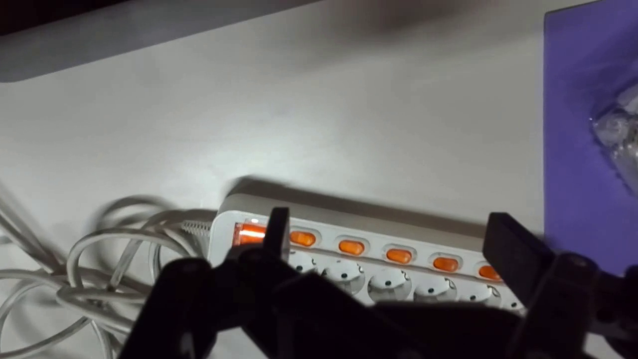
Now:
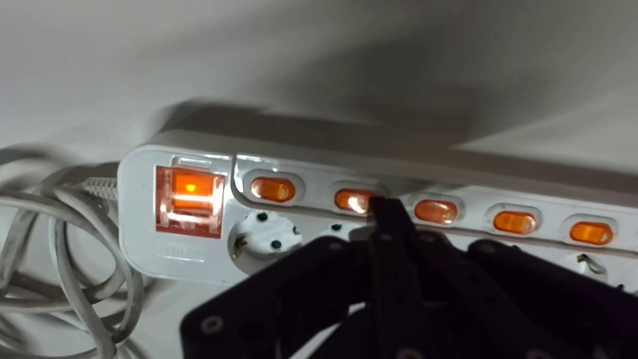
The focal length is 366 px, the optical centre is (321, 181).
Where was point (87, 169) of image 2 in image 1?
[180, 212]
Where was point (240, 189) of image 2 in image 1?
hidden
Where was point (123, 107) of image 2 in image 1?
[208, 178]
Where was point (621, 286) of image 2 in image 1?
[512, 304]
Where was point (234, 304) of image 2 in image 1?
on the gripper
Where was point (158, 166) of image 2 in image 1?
[236, 222]
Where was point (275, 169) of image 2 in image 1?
[305, 227]
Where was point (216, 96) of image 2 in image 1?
[267, 174]
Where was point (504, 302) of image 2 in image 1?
on the gripper
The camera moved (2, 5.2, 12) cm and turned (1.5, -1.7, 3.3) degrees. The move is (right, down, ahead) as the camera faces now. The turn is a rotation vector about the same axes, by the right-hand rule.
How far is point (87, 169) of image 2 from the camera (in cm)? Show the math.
In image 1: (180, 212)
Lens distortion: small
Without the rotation = (180, 212) rotated by (-1.5, 1.7, -3.3) degrees = (194, 229)
Disparity in x = 194 − 87 = 107 px
Pixels from centre = 194 − 321 = -127 px
Depth = (focal length × move right − pixels from centre × move ahead) / disparity = (366 × 2 − (-127) × 12) / 107 = (732 − (-1524)) / 107 = 2256 / 107 = 21.1 cm
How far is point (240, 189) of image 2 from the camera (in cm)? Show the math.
In image 1: hidden, so can't triangulate
Depth ≈ 18.2 cm
